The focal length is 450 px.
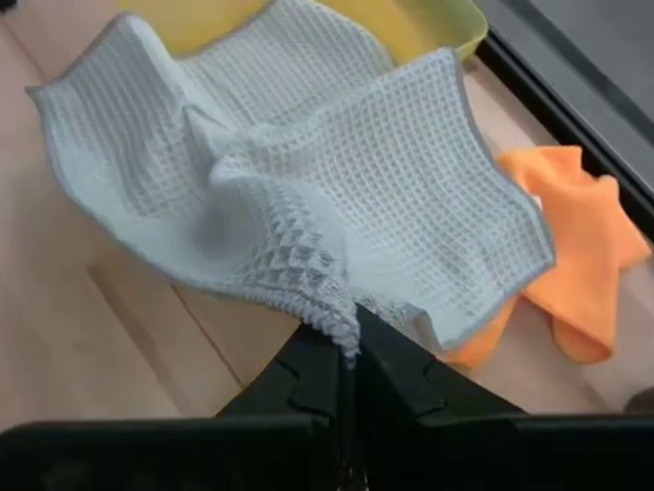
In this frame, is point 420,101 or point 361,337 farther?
point 420,101

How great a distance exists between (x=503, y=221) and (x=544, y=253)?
37 millimetres

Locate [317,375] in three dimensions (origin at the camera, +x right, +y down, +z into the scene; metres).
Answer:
(-0.002, 0.020, 0.069)

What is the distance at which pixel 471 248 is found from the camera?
32.6cm

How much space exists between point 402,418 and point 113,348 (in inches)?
12.11

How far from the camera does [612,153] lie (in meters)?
0.411

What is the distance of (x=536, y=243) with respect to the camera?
0.332m

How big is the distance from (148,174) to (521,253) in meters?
0.259

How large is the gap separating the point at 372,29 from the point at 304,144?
19.9 centimetres

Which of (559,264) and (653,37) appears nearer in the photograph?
(559,264)

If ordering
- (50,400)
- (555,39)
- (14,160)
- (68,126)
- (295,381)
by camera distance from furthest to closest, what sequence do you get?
(555,39) > (14,160) > (50,400) > (68,126) > (295,381)

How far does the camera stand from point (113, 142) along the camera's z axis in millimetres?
255

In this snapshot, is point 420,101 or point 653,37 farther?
point 653,37

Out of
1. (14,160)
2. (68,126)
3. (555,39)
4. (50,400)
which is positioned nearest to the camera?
(68,126)

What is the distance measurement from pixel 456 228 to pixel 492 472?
11.83 inches

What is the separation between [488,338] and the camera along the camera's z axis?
1.119 feet

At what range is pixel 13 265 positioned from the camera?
326 mm

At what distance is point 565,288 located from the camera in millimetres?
359

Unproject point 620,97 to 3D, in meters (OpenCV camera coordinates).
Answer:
(1.029, -0.520, 1.603)

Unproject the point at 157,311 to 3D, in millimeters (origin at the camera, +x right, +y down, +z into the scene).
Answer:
(-127, 49, 331)

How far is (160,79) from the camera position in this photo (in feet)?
0.863

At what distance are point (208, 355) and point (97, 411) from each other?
0.277ft

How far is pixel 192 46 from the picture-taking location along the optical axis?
1.322ft
